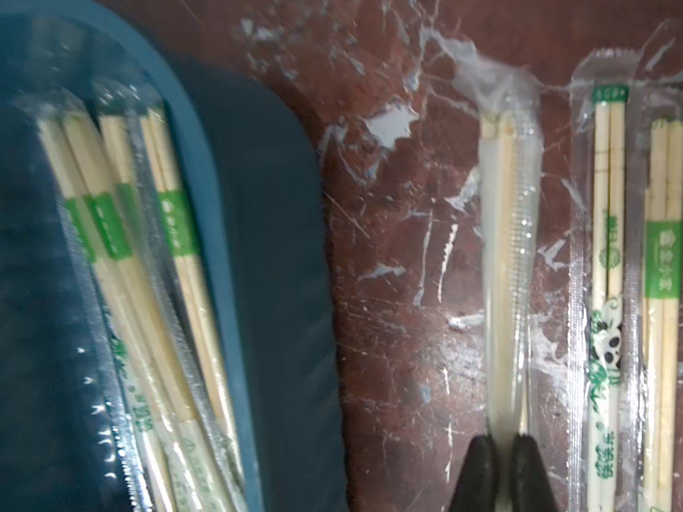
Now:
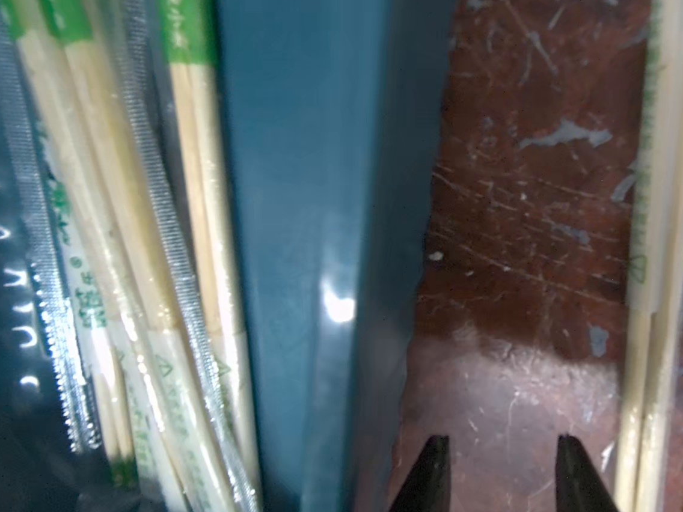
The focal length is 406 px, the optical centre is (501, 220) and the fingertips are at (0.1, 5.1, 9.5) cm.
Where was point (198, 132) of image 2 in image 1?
[193, 292]
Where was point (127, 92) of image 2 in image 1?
[152, 276]
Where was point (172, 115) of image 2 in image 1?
[178, 285]
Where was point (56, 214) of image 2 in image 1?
[118, 360]
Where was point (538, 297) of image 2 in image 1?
[385, 369]
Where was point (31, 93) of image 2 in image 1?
[100, 291]
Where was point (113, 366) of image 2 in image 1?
[160, 454]
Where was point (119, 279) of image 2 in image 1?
[158, 393]
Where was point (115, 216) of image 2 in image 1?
[152, 353]
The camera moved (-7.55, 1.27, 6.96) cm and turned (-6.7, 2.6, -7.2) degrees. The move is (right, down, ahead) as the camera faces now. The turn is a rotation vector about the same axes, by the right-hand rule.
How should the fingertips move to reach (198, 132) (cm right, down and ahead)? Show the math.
In image 1: (193, 292)
Lens distortion: small, but non-square pixels can throw off triangulation
Estimated depth ≈ 10.6 cm
Right of the camera = (x - centre x) × depth / focal length = (198 - 501) × 10.6 / 406 = -7.9 cm
Down from the camera = (y - centre y) × depth / focal length = (132 - 220) × 10.6 / 406 = -2.3 cm
From the fingertips = (right, down, depth) - fingertips = (-7.9, -2.3, 10.6) - (0.1, 5.1, 9.5) = (-8.0, -7.4, 1.1) cm
Between the fingers? no
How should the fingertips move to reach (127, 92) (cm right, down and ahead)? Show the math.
In image 1: (152, 276)
Lens distortion: small, but non-square pixels can throw off triangulation
Estimated depth ≈ 10.7 cm
Right of the camera ≈ -9.9 cm
Down from the camera ≈ -3.2 cm
From the fingertips = (right, down, depth) - fingertips = (-9.9, -3.2, 10.7) - (0.1, 5.1, 9.5) = (-10.0, -8.3, 1.2) cm
Between the fingers? no
